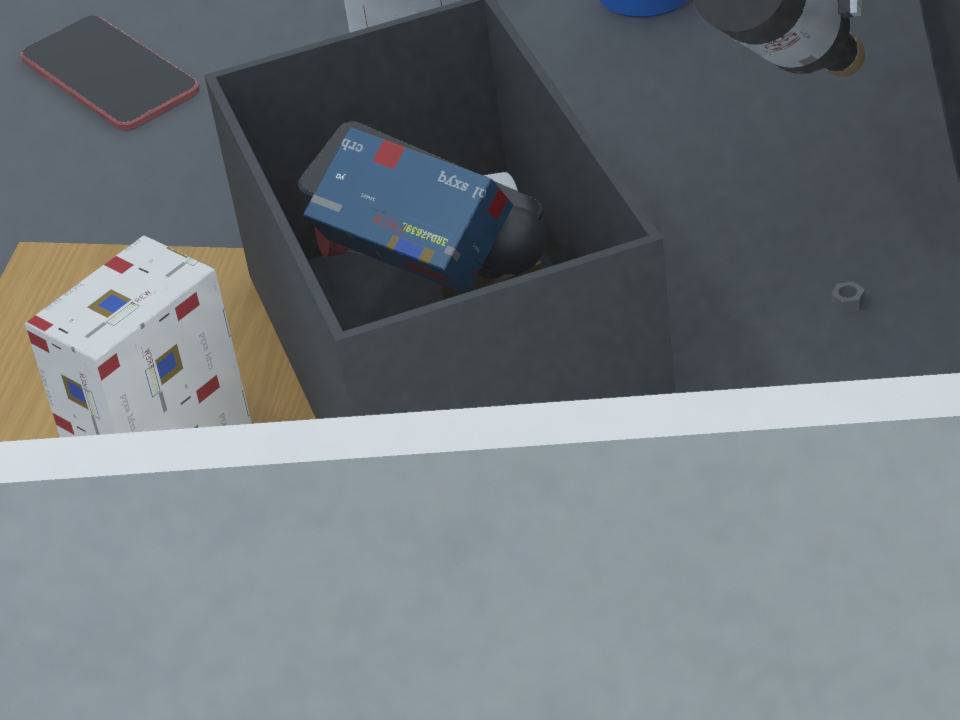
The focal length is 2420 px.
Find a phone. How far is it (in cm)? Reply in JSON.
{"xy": [110, 72], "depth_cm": 190.5}
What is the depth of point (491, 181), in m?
1.454
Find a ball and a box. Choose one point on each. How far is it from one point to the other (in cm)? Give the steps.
Ball: pixel (517, 243), depth ≈ 148.4 cm
Box: pixel (139, 348), depth ≈ 141.7 cm
Gap across the image ≈ 23.1 cm
Depth gap = 148.4 - 141.7 = 6.7 cm
Straight-line distance = sqrt(gap across the image^2 + depth gap^2) = sqrt(23.1^2 + 6.7^2) = 24.1 cm
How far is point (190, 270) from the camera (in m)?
1.444
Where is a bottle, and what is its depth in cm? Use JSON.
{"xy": [790, 33], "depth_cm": 147.5}
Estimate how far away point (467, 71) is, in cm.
165.0
